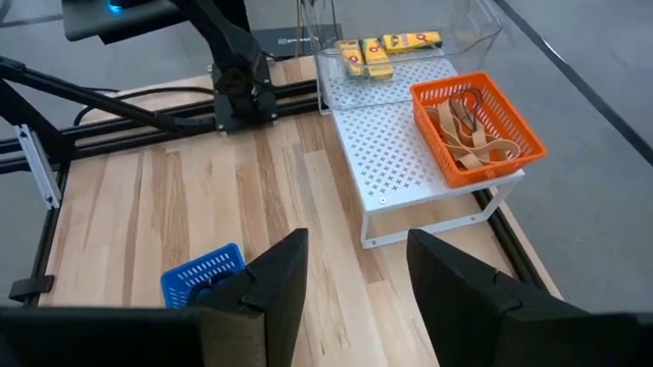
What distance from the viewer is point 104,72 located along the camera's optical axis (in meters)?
2.09

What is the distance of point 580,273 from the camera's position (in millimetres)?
1365

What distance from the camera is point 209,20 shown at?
50.5 centimetres

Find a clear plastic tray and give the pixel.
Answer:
(408, 61)

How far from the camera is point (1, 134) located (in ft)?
2.35

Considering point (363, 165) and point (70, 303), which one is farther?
point (70, 303)

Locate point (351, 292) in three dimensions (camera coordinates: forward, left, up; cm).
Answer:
(50.0, -3.6, -16.0)

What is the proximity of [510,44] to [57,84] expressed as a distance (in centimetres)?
247.5

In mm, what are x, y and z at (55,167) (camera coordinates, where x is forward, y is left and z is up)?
(634, 526, 36)

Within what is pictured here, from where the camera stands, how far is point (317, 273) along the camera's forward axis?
0.52 m

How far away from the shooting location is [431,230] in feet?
1.79

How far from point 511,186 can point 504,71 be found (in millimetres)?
1922

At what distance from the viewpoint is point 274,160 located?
2.089 feet

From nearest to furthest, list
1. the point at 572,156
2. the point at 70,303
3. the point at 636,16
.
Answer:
the point at 70,303, the point at 572,156, the point at 636,16

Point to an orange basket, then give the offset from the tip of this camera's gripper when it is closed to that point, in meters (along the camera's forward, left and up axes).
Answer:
(474, 127), offset (0.358, -0.198, 0.101)

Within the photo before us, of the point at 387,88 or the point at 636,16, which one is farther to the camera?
the point at 636,16

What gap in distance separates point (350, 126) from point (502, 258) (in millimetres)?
315

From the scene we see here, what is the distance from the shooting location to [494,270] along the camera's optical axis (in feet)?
0.24

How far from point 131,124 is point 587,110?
2.23m
